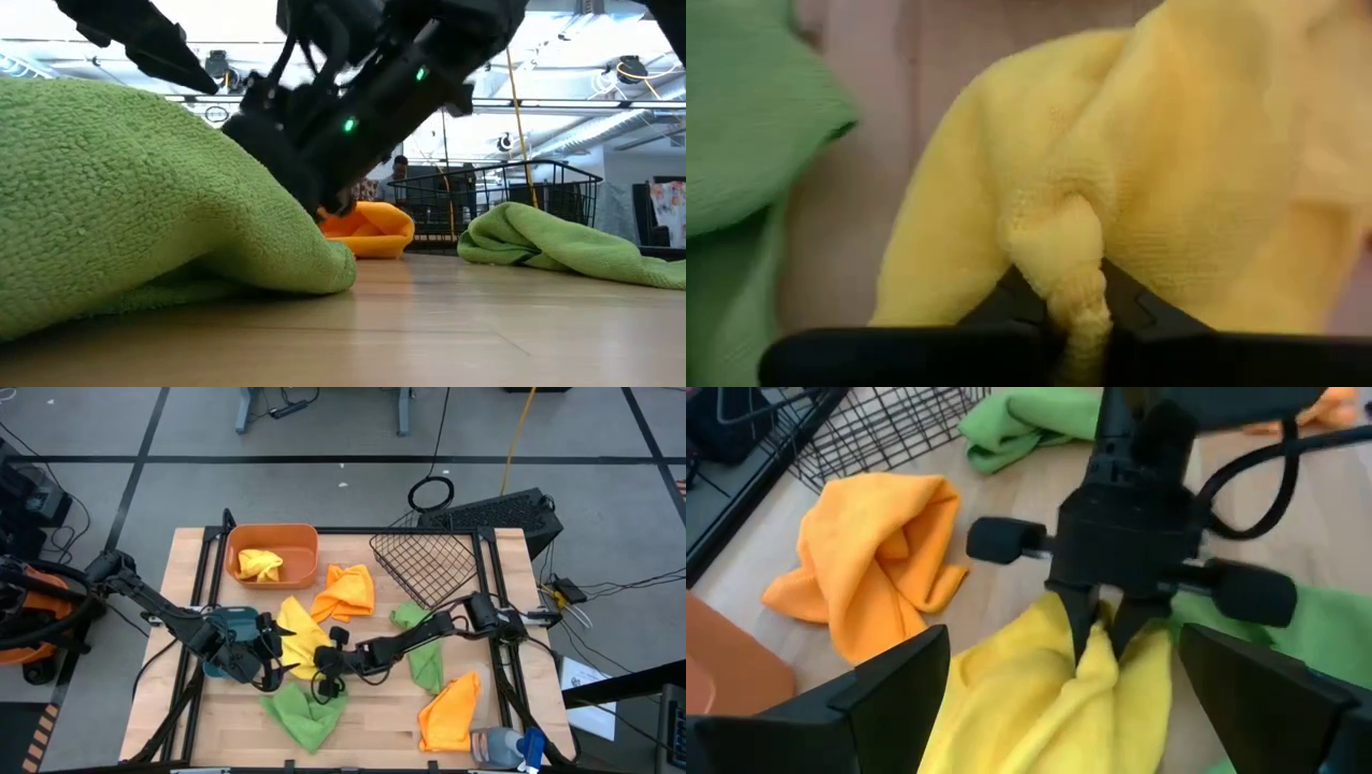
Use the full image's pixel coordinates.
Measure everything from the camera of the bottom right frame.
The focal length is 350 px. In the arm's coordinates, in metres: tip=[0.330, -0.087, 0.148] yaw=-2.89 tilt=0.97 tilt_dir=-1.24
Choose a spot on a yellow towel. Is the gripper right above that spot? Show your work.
Yellow towel: pixel (1006, 699)
Going straight down, the gripper lands at: (1071, 731)
Gap right in the image: about -0.040 m
Gap up in the image: about 0.021 m
Image right, in the arm's axes = (cos(yaw), sin(yaw)) = (cos(-2.89), sin(-2.89)) = (-0.969, -0.249)
Image up, in the arm's axes = (-sin(yaw), cos(yaw)) = (0.249, -0.969)
Move = gap right * image right + gap up * image up = -0.040 * (-0.969, -0.249) + 0.021 * (0.249, -0.969) = (0.044, -0.010) m
Goal = tip + move = (0.330, -0.087) + (0.044, -0.010) = (0.374, -0.097) m
Length of the move = sqrt(0.044^2 + (-0.010)^2) = 0.045 m
Lined up (within 0.02 m)? 0.045 >= 0.02, so no
